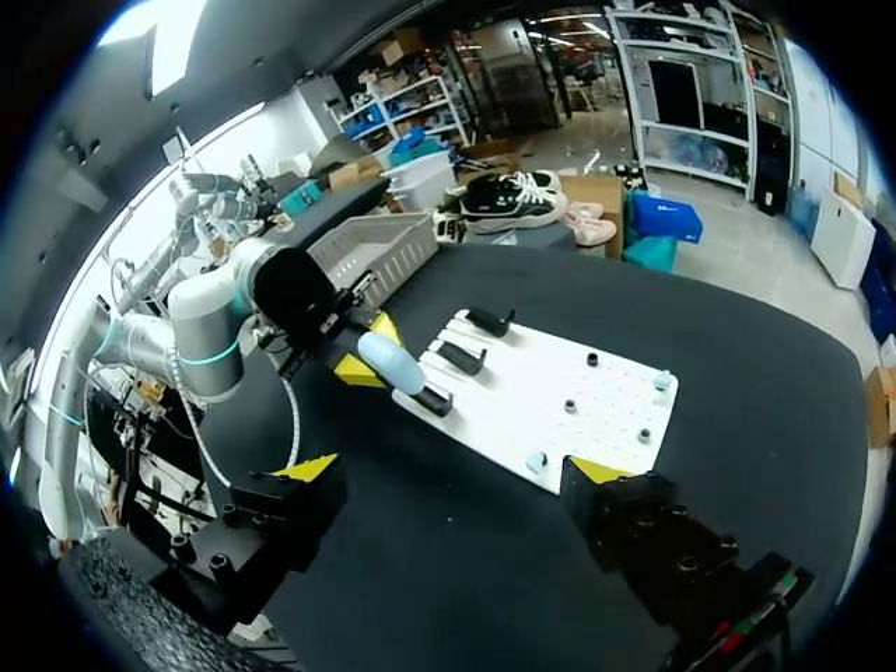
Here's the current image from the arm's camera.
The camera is 278 mm above the tabletop.
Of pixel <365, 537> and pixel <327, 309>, pixel <365, 537> is lower.
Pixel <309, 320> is 153 mm above the tabletop.
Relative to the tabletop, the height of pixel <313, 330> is 146 mm.
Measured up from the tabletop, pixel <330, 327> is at 140 mm.
